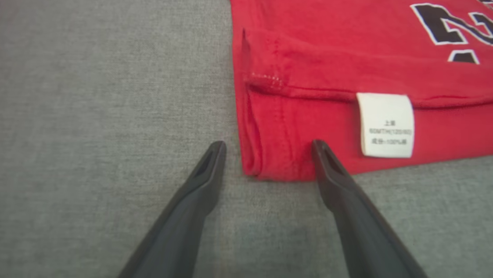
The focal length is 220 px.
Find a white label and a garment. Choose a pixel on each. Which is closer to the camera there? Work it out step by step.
White label: at (386, 109), depth: about 10.1 cm
Garment: at (431, 32), depth: about 15.3 cm
Compare the depths: 10.1 < 15.3
Closer: white label
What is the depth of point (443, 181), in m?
0.111
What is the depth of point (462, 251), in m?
0.101
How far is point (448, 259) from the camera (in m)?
0.099
